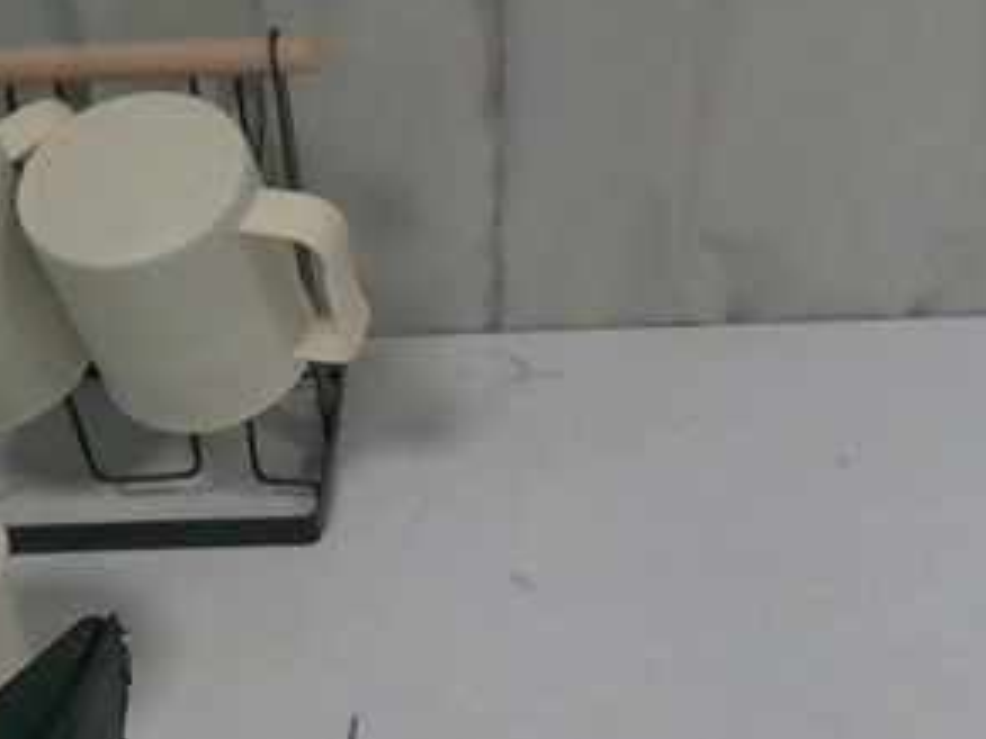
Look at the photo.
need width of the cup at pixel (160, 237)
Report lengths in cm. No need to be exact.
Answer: around 8 cm
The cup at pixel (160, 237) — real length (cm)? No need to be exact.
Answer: around 12 cm
